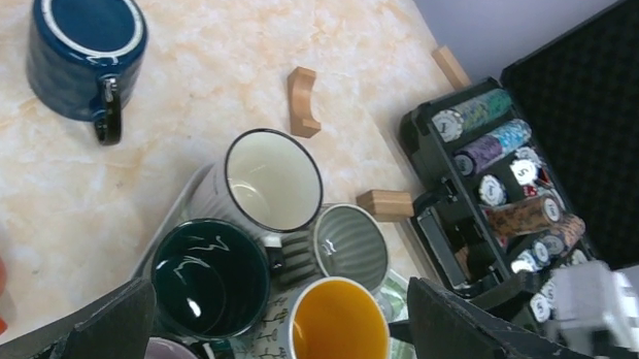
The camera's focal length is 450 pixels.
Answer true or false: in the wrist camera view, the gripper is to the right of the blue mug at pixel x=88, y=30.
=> True
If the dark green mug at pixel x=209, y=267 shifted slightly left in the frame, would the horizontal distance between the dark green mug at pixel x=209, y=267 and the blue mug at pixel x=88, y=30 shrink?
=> Yes
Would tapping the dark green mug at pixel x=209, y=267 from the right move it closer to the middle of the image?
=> No
